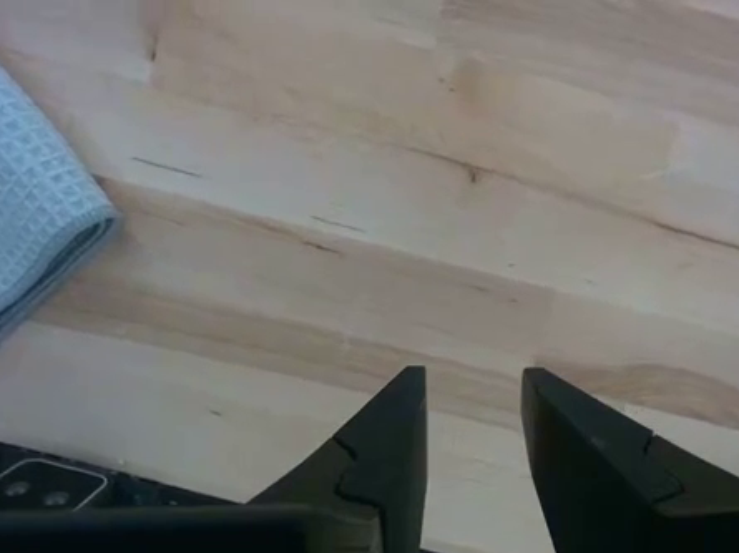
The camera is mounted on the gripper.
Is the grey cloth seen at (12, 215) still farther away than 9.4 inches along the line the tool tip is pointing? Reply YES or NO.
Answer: NO.
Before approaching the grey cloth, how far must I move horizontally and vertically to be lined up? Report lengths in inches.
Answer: 7.6 inches to the left and 0.3 inches up.
